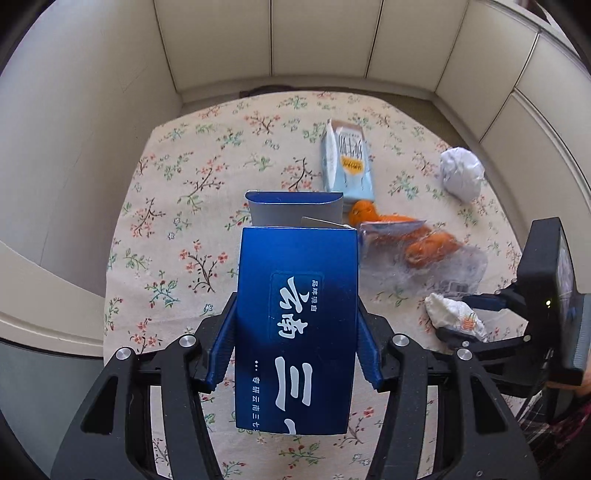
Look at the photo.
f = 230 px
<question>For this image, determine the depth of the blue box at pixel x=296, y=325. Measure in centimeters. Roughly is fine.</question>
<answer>10 cm</answer>
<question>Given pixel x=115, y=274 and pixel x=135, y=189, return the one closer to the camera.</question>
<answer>pixel x=115, y=274</answer>
